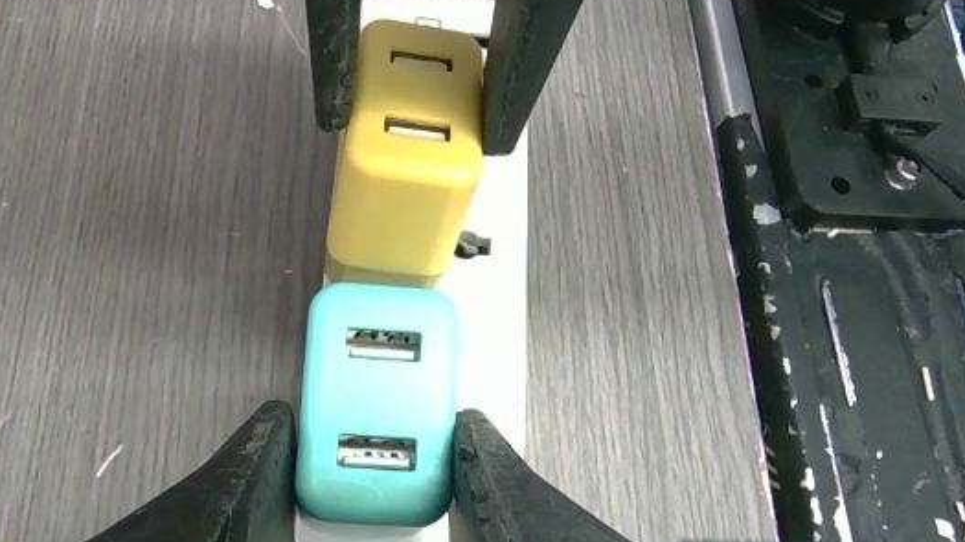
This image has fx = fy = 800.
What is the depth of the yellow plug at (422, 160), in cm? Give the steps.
True size ~ 2.5 cm
Edges: (342, 147), (480, 170)
Apparent size = sqrt((480 - 342)**2 + (170 - 147)**2) = 140 px
Distance = focal length * true size / apparent size = 800 * 2.5 / 140 = 14.3 cm
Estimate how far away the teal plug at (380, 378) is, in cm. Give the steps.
True size ~ 3.9 cm
Edges: (369, 523), (388, 285)
Apparent size = sqrt((388 - 369)**2 + (523 - 285)**2) = 239 px
Distance = focal length * true size / apparent size = 800 * 3.9 / 239 = 13.1 cm
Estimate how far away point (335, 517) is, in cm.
12.6
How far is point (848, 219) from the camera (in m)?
0.242
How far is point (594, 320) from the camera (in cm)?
22.9
